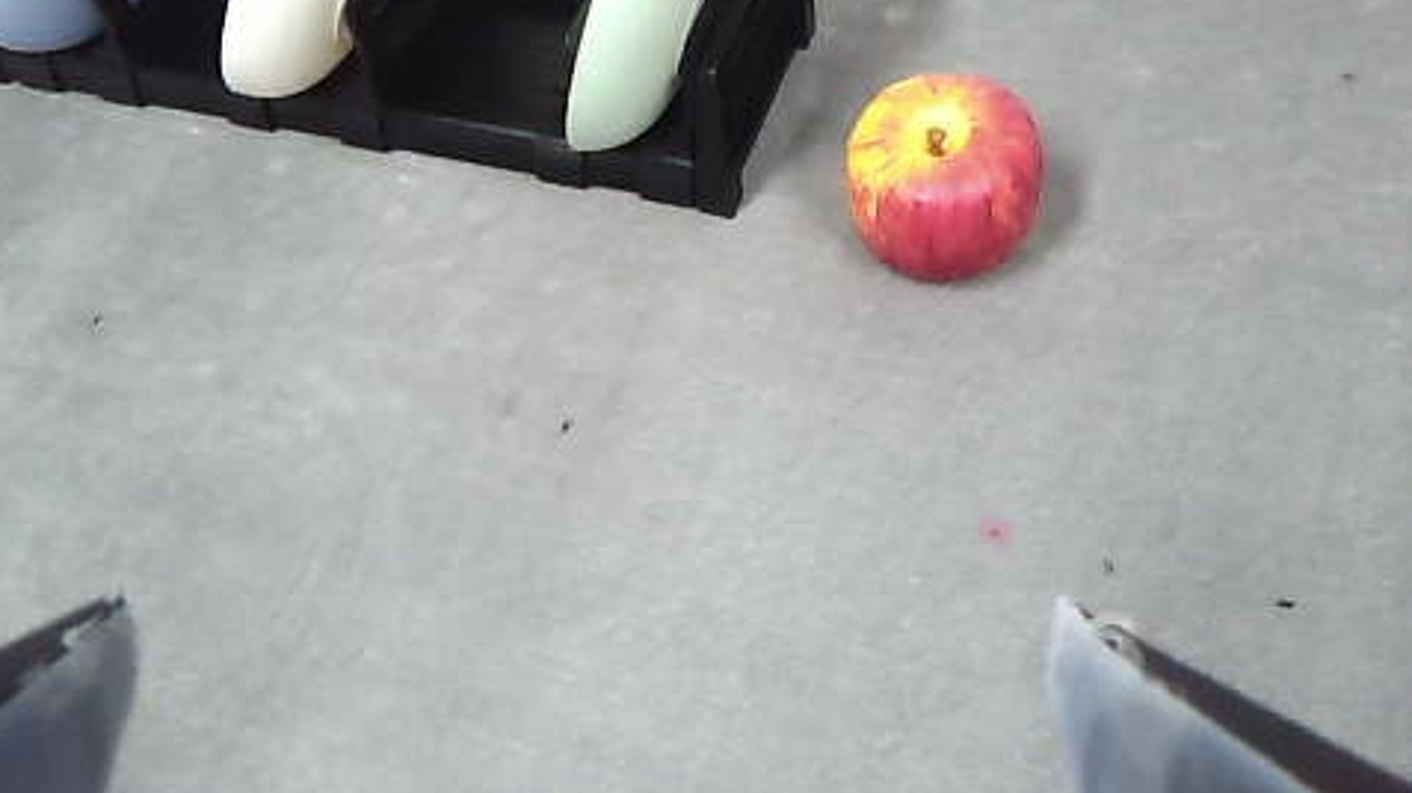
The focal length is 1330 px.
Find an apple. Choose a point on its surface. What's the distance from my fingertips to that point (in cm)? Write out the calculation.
Where the fingertips would meet: at (623, 634), depth ≈ 13.4 cm
Apple: at (945, 146), depth ≈ 47.3 cm
Ahead = object depth − fingertip depth = 47.3 − 13.4 = 33.9 cm
Right of the fingertips ≈ 11.4 cm
Down from the fingertips ≈ -10.8 cm
Straight-line distance = √(ahead² + right² + down²) = √(33.9² + 11.4² + (-10.8)²) = 37.4 cm
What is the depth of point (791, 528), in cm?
46.1
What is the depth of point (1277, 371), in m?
0.467
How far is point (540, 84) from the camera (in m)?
0.599
